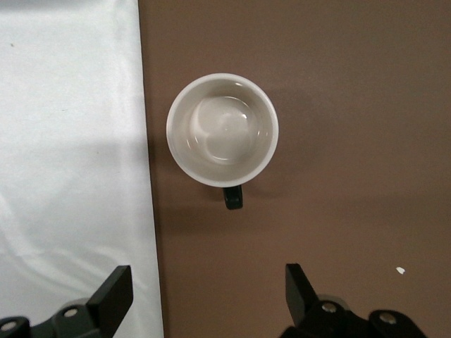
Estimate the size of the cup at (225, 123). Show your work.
Real span ≈ 10.8 cm
Endpoints: (193, 178), (251, 81)
Span in pixels = √((251 - 193)² + (178 - 81)²) = 113 px
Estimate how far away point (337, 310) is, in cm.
10.3
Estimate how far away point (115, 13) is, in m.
0.29
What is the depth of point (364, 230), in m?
0.33
